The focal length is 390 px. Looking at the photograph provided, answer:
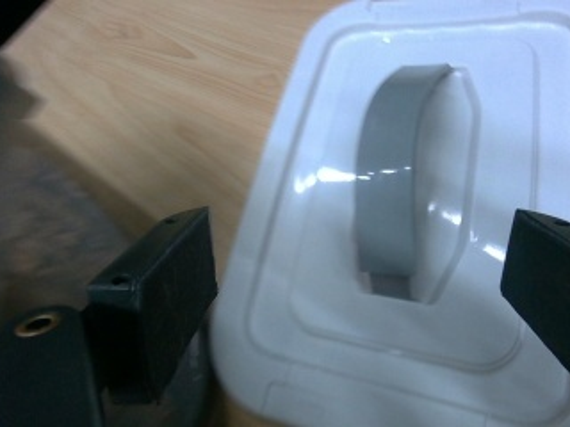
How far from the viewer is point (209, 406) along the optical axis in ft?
0.604

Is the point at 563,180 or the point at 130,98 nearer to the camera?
the point at 563,180

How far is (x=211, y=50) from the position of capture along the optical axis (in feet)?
0.949

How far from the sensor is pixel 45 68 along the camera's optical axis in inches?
14.29

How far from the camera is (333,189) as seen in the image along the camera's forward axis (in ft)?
0.666

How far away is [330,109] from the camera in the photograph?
0.222 m

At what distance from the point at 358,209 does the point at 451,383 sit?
0.261 ft

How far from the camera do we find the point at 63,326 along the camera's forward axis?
65mm

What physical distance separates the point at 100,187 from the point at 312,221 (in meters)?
0.157

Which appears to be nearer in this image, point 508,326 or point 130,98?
point 508,326

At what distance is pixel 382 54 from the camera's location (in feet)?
0.733

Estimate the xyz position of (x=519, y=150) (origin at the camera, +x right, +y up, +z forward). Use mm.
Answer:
(109, 29, 170)

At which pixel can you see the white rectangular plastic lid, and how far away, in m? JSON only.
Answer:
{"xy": [442, 221], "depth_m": 0.176}

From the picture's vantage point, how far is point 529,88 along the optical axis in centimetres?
17.9

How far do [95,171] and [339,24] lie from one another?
19.3 centimetres

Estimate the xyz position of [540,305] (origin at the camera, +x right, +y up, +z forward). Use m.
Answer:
(0.058, -0.021, 0.082)

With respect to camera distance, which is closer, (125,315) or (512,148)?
(125,315)

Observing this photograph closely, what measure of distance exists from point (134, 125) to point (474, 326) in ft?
0.829
